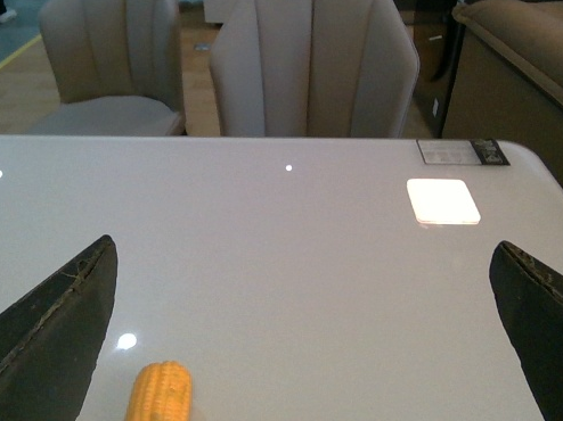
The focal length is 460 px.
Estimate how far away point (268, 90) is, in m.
1.085
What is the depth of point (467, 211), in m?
0.639
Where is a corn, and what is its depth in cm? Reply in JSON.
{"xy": [163, 386], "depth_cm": 36.2}
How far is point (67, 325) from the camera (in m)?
0.078
